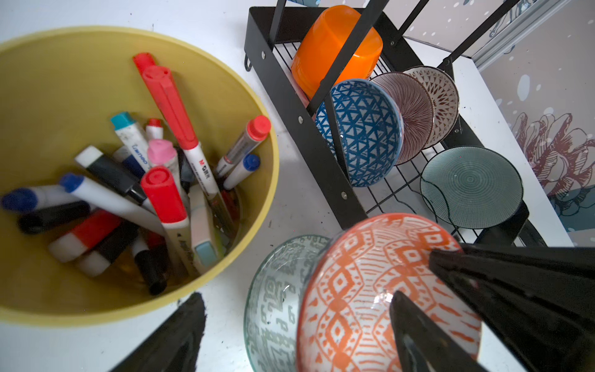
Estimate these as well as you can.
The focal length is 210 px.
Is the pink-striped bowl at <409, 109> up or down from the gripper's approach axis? up
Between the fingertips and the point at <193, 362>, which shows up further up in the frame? The fingertips.
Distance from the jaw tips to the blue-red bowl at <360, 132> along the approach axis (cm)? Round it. 22
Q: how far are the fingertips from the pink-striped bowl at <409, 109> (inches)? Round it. 10
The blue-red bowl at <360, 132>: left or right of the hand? right
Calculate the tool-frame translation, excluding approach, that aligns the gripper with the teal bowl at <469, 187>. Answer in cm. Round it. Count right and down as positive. 25, 5
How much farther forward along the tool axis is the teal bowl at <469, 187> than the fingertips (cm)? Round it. 20
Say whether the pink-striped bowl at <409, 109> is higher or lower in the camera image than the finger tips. Higher.
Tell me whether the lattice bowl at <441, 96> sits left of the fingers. No.
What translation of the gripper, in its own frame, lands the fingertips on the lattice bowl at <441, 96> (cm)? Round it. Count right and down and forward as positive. 20, -6, 24
